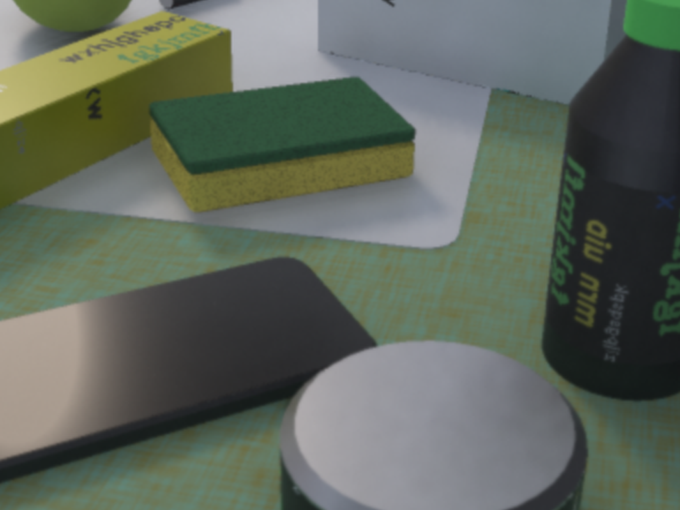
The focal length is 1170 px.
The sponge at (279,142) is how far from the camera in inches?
about 19.7 inches
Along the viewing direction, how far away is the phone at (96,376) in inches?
about 15.2 inches
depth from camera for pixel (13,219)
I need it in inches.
about 19.3 inches
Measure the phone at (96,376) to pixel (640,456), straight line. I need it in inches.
about 6.9 inches
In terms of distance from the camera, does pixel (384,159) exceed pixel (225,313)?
yes
